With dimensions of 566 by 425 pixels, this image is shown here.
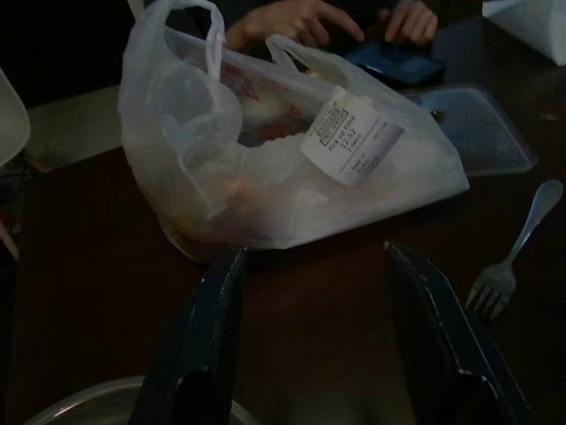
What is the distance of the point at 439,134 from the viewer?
0.999ft

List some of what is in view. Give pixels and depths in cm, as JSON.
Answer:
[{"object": "white plastic bag", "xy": [283, 169], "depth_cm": 25.9}]

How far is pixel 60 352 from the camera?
263 millimetres

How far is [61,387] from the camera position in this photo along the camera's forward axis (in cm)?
24.6

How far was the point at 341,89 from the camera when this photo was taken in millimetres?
254

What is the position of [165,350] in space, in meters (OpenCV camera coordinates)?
(-0.023, 0.026, 0.069)

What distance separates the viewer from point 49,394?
24.3 cm

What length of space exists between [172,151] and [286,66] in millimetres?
129

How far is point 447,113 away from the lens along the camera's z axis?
40.4 cm

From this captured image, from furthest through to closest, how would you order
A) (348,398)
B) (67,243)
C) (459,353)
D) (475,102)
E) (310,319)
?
(475,102), (67,243), (310,319), (348,398), (459,353)

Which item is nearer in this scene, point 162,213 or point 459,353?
point 459,353

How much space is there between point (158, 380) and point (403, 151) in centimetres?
26.0

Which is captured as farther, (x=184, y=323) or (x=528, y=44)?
(x=528, y=44)

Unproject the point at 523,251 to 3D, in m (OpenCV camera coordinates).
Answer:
(0.179, 0.029, 0.273)

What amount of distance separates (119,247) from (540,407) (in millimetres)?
327

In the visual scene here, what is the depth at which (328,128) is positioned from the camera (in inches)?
9.91

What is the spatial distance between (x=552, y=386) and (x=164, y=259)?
0.28 m

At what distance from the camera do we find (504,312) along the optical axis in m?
0.24
